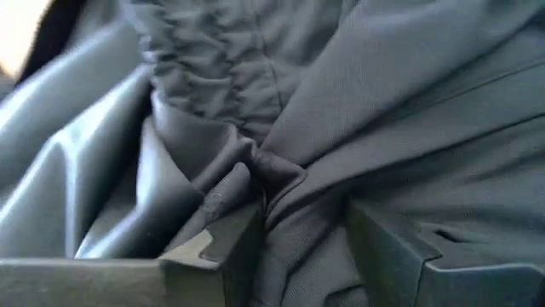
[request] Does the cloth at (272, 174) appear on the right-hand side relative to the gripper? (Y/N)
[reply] N
